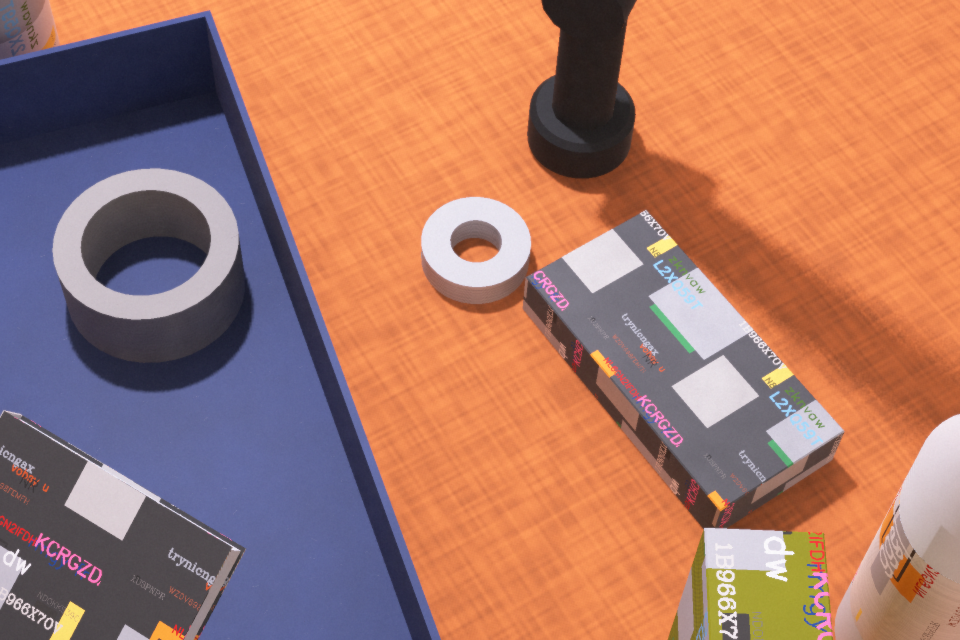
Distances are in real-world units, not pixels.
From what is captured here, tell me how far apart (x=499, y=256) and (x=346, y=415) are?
0.167 meters

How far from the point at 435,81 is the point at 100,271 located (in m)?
0.259

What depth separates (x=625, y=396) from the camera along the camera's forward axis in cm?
98.6

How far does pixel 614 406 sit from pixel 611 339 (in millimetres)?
39

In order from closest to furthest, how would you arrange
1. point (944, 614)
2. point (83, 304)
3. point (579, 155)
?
point (944, 614) → point (83, 304) → point (579, 155)

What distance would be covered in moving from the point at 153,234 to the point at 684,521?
0.372m

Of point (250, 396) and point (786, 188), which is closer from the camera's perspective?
point (250, 396)

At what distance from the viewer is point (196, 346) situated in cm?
102.7

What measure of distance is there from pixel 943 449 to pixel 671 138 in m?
0.403

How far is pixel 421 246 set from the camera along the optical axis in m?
1.059

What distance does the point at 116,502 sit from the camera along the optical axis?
2.632 feet

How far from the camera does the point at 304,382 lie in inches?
40.24

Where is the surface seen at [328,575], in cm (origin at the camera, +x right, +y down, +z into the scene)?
(-8.4, 14.2, 95.6)

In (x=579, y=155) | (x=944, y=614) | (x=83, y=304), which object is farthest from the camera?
(x=579, y=155)

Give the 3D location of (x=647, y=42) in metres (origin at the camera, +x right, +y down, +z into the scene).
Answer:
(0.115, -0.190, 1.179)

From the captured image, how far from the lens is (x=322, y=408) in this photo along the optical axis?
1.013 metres

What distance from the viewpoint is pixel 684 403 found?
98.5 centimetres

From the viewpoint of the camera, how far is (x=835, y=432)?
0.978 meters

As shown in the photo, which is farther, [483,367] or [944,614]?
[483,367]

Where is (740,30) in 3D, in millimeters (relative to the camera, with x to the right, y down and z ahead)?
(179, -199, 1187)

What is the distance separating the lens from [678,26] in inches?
46.75

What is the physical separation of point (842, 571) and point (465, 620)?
215 mm
